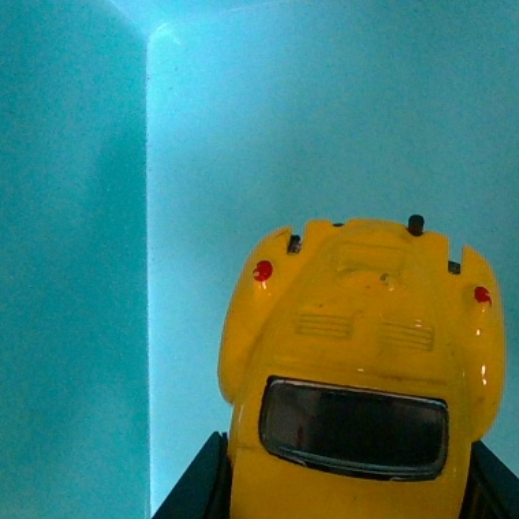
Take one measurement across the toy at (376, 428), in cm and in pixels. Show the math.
Real size ≈ 3.8 cm
Endpoints: (231, 428), (488, 428)
Apparent size = 488 − 231 = 257 px
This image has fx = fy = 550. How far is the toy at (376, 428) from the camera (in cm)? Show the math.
Depth = focal length × real size ÷ apparent size = 550 × 3.8 ÷ 257 = 8.1 cm
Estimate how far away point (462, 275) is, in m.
0.083
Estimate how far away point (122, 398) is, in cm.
17.8
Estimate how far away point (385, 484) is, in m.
0.075
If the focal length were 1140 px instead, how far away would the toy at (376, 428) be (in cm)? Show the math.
Depth = focal length × real size ÷ apparent size = 1140 × 3.8 ÷ 257 = 16.9 cm
